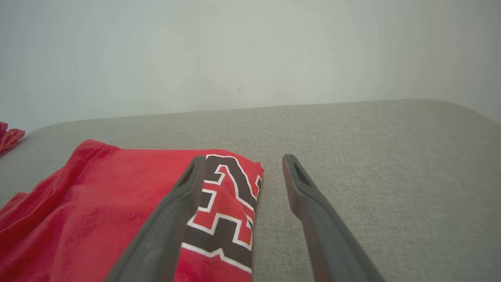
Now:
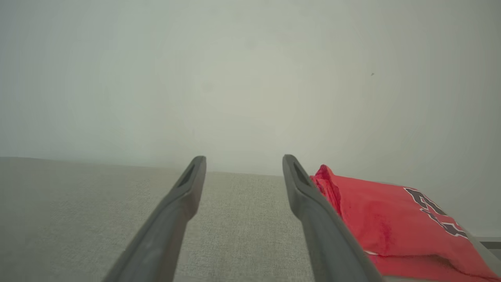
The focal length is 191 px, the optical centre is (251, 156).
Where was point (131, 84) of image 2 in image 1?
[158, 36]
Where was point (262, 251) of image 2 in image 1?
[309, 146]
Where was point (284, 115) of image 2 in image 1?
[311, 44]
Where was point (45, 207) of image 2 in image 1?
[115, 141]
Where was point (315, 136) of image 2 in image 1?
[345, 63]
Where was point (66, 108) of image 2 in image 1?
[103, 72]
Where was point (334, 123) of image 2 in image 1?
[365, 45]
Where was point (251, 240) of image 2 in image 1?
[297, 140]
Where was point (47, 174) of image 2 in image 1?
[106, 123]
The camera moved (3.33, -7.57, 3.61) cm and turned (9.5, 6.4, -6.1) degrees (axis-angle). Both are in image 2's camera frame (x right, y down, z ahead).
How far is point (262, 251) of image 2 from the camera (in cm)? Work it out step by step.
Same point in image 1: (309, 146)
Lens distortion: small
Corrected for the turn = (309, 146) rotated by (-9.5, -6.4, 6.1) degrees = (286, 183)
Parallax in y = 183 - 251 = -68 px
Pixels from centre = 183 - 156 = 27 px
Depth = (focal length * move down - pixels from centre * move ahead) / parallax = (191 * (-7.57) - 27 * 3.61) / (-68) = (-1445.87 - 97.47) / (-68) = -1543.34 / (-68) = 22.7 cm
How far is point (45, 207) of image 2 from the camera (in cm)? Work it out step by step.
Same point in image 1: (115, 141)
Lens distortion: too large to triangulate
Depth ~ 26.2 cm
